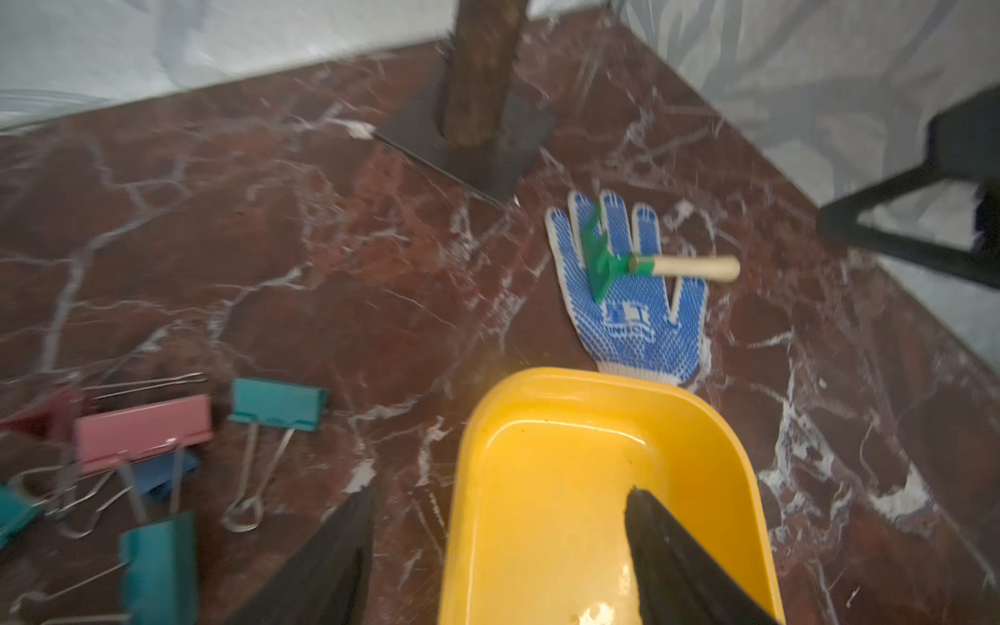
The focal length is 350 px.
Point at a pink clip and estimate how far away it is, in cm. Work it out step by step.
Position in the image: (140, 433)
Edges: (139, 406), (148, 457)
Apparent size = √((148 − 139)² + (457 − 406)²) = 52 px
Real size ≈ 2.6 cm
Depth = focal length × real size / apparent size = 350 × 2.6 / 52 = 17.5 cm
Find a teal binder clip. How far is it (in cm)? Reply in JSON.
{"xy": [276, 404], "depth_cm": 22.0}
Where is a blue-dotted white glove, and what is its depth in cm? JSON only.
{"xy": [640, 335], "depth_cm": 29.2}
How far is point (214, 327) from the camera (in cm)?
24.4
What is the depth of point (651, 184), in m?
0.39
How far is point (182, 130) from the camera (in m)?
0.31
